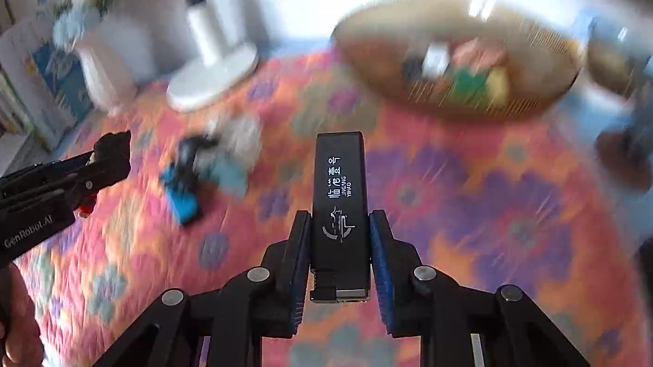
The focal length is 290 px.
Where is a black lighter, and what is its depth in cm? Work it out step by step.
Location: (339, 183)
Endpoints: (312, 217), (368, 217)
Size in the image = 368 - 312 = 56 px
Actual size ~ 2.3 cm
Depth = focal length * actual size / size in the image = 290 * 2.3 / 56 = 11.9 cm
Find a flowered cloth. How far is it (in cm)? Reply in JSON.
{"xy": [472, 212], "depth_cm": 19.5}
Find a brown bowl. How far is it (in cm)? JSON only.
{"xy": [533, 100], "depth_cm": 17.6}
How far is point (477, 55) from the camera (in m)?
0.312
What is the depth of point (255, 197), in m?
0.239
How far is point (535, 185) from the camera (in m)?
0.198
